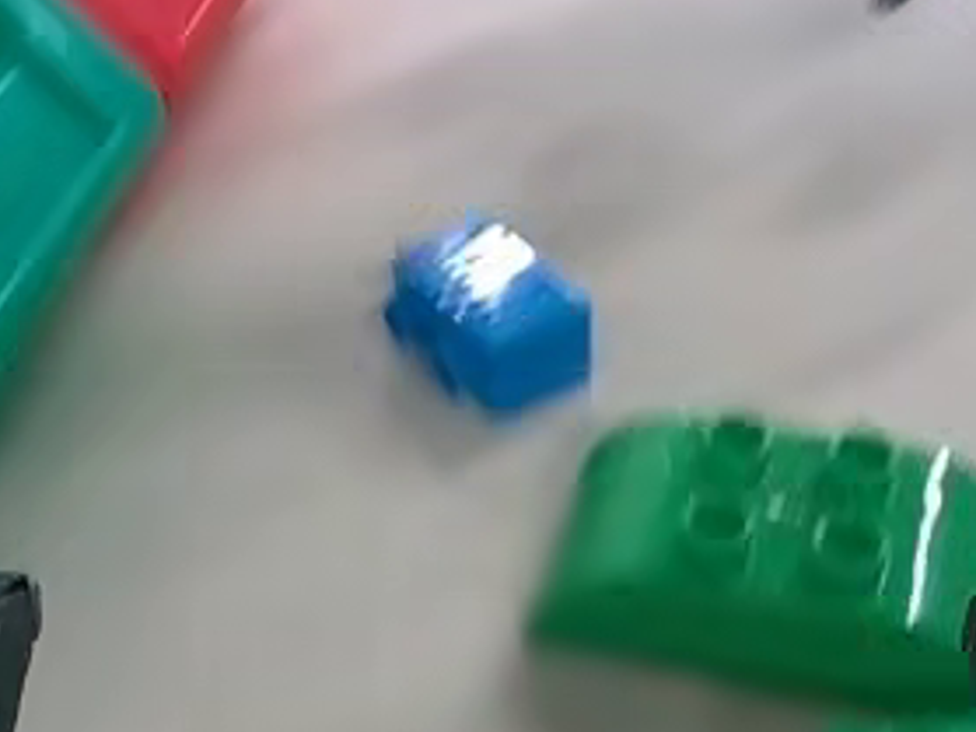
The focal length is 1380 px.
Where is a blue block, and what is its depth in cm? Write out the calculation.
Pixel: (484, 313)
Edge pixels: (418, 245), (567, 394)
Span in the image = sqrt((567 - 418)^2 + (394 - 245)^2) = 211 px
True span: about 3.7 cm
Depth = focal length * true span / span in the image = 1380 * 3.7 / 211 = 24.2 cm
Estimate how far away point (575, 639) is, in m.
0.194
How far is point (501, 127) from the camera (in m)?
0.295
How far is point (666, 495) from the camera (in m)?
0.189
